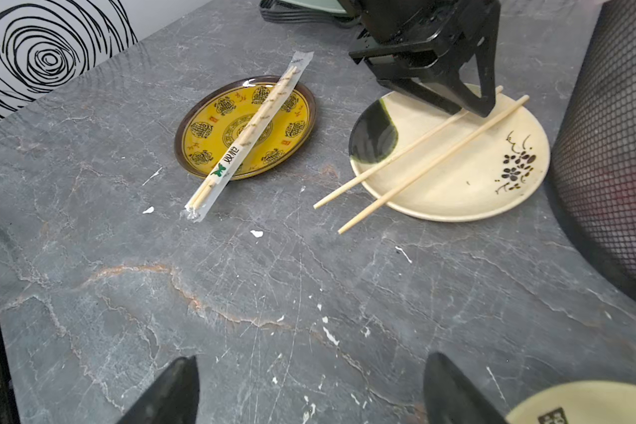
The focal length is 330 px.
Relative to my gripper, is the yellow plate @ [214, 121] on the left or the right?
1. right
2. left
2.
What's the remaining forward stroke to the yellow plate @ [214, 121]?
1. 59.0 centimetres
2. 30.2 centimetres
2.
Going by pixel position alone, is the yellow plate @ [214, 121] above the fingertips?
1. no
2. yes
2.
